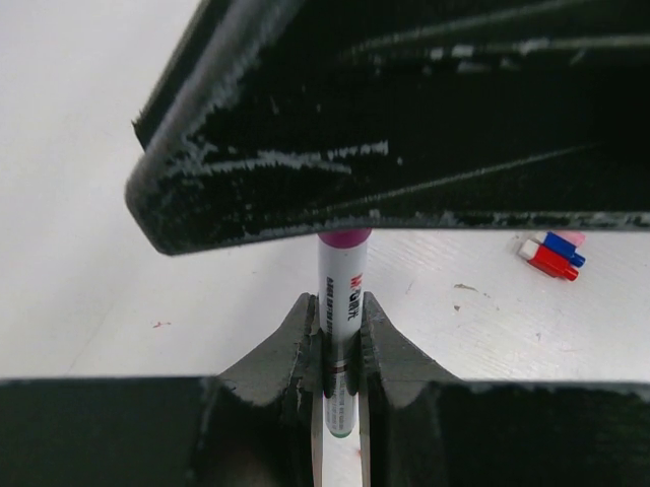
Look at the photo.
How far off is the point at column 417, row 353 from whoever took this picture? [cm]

9.3 centimetres.

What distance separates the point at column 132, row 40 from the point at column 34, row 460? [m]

0.401 metres.

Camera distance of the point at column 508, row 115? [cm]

5.0 centimetres.

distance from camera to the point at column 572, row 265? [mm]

306 millimetres.

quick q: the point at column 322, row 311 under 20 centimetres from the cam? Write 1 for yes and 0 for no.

1

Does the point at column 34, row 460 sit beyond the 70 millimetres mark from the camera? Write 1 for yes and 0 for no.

0

